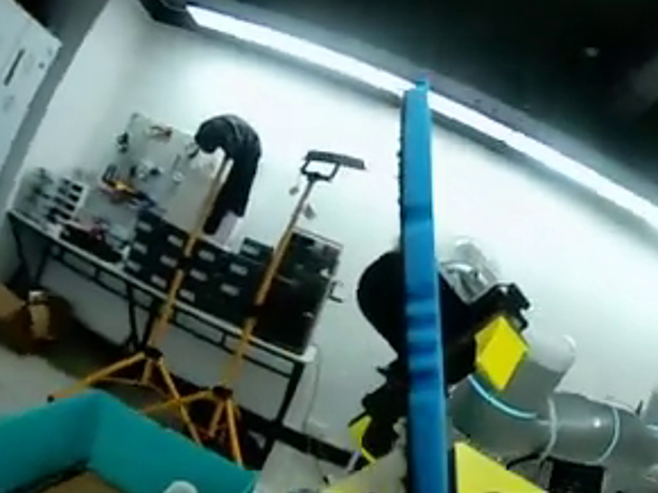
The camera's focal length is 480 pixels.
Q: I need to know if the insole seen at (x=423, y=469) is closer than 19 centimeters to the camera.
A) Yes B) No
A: A) Yes
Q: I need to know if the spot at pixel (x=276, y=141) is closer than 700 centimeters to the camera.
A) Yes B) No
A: A) Yes
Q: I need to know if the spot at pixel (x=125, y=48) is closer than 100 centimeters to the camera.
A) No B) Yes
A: A) No
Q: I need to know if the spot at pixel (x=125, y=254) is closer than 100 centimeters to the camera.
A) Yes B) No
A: B) No
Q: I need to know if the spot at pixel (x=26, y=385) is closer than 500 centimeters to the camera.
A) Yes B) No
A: A) Yes
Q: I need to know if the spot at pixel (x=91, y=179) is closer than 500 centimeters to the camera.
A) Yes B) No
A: A) Yes
